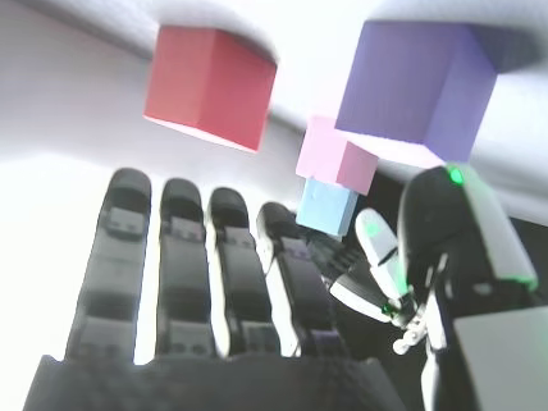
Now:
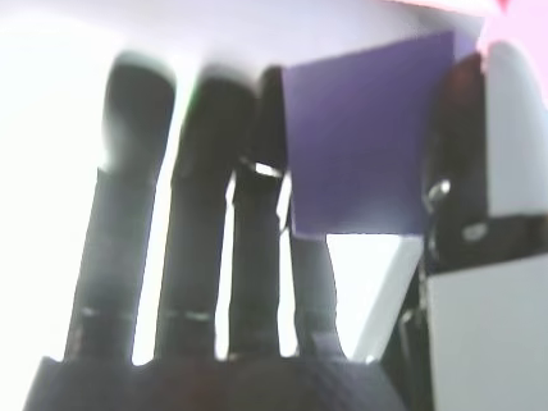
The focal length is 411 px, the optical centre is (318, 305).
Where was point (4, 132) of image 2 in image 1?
[15, 207]
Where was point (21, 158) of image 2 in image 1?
[24, 221]
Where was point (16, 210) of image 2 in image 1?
[18, 252]
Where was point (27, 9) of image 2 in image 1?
[32, 142]
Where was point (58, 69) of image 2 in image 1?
[47, 172]
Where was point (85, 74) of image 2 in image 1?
[63, 174]
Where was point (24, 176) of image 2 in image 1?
[25, 232]
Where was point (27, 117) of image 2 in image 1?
[29, 198]
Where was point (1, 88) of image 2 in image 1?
[15, 184]
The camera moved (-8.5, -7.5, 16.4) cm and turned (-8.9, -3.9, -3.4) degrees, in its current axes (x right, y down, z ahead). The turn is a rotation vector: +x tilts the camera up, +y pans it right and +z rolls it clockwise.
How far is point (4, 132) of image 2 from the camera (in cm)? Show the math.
Match in image 1: (15, 207)
Lens distortion: too large to triangulate
Estimated depth ≈ 21.4 cm
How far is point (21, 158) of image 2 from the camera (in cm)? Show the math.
Match in image 1: (24, 221)
Lens distortion: too large to triangulate
Estimated depth ≈ 22.4 cm
